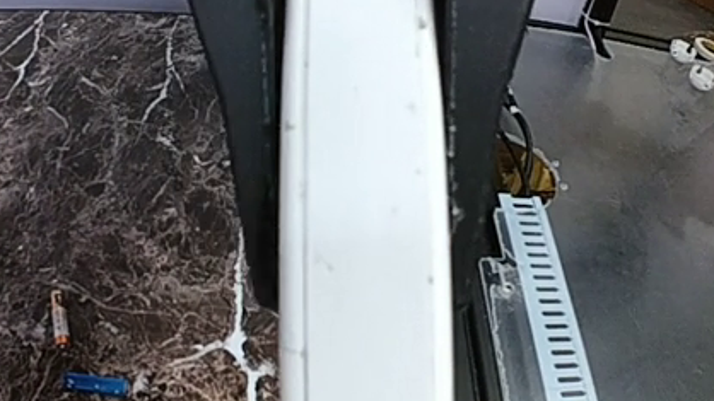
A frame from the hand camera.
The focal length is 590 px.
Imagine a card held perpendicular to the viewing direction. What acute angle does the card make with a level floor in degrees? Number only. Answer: 45
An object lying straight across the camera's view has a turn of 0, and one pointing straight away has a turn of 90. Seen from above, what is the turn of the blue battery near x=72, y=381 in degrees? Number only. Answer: 3
